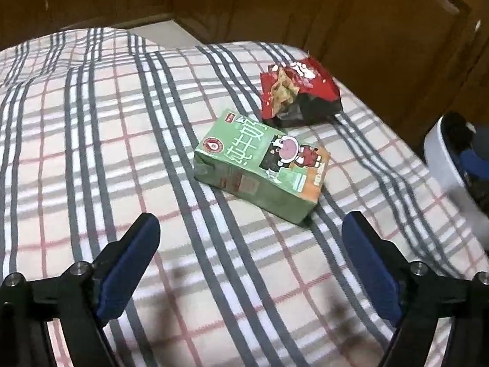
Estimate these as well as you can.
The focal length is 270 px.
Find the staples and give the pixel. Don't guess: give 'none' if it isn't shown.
none

Is a red snack bag in the frame? Write 1 for yes and 0 for no.
1

Find a plaid tablecloth. Give the pixel, then the depth in mm. Don't guess: give 'none' if it isn't shown.
(46, 136), 181 mm

Can you estimate how long the green milk carton is in mm? Don't guess: give 'none' if it isn't shown.
A ruler laid along the green milk carton would read about 85 mm.

